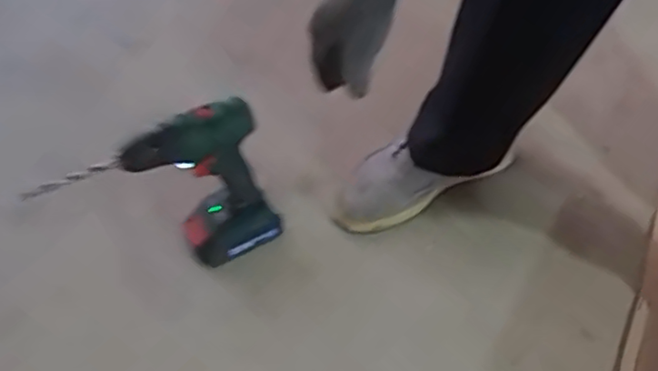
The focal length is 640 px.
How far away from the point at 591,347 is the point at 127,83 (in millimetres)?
910

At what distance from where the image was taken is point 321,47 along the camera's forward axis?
2.051 ft

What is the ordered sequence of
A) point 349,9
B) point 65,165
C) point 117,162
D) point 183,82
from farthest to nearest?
1. point 183,82
2. point 65,165
3. point 117,162
4. point 349,9

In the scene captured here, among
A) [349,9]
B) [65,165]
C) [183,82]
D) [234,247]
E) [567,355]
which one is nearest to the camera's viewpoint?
[349,9]

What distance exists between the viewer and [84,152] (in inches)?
47.09

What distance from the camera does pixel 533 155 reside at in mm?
917

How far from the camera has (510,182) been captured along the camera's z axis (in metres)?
0.916

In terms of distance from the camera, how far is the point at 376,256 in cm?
80.9

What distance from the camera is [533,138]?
91.3 centimetres

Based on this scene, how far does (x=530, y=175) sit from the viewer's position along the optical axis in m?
0.918

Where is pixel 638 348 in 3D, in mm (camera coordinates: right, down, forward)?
(349, 184, 721)

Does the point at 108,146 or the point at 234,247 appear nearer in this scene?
the point at 234,247

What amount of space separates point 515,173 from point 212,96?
702 millimetres

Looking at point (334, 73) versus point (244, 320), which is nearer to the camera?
point (334, 73)

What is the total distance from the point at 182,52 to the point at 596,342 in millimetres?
918

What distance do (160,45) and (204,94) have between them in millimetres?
148

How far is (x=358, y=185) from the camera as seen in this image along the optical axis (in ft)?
2.784

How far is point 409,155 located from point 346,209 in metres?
0.113

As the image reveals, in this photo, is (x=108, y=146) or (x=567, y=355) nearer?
(x=567, y=355)

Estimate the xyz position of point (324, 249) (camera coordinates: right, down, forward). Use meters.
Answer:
(-0.005, 0.082, 0.815)

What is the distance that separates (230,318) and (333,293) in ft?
0.425

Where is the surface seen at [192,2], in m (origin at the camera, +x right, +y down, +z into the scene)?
(-0.273, -0.366, 1.277)

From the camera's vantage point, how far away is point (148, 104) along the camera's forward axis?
1262mm
